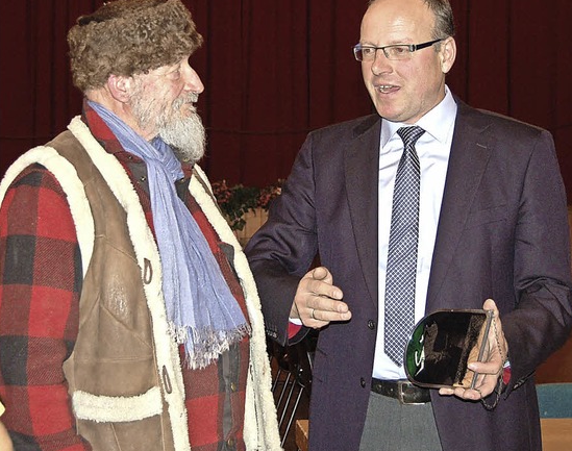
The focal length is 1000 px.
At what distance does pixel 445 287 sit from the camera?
2181mm

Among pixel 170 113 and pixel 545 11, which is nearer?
pixel 170 113

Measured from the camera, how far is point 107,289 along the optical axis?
6.35ft

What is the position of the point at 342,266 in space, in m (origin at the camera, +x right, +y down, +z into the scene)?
(0.13, 0.09, 2.32)

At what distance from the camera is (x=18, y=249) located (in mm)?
1866

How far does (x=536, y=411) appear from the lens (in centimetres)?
229

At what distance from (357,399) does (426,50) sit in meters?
0.82

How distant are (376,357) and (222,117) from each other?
992 centimetres

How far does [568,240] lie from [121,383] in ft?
3.36

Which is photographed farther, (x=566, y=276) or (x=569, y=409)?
(x=569, y=409)

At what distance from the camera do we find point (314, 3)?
11908 mm

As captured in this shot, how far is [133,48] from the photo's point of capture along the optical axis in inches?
82.5

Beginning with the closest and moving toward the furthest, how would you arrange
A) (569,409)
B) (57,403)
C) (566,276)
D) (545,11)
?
(57,403) < (566,276) < (569,409) < (545,11)

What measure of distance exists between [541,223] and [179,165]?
0.81 metres

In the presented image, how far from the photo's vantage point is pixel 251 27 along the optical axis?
11949 millimetres

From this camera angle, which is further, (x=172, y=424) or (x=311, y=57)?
(x=311, y=57)

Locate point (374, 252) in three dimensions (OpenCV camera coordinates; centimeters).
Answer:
(20, 6, 226)

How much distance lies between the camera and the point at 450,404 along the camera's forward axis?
2174 millimetres

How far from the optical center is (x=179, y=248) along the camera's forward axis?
6.86 ft

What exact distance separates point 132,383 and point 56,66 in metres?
10.5

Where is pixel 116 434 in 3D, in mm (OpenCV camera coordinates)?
(-326, 402, 1933)

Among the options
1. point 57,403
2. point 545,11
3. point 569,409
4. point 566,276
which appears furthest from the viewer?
point 545,11

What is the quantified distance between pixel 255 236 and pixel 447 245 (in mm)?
545
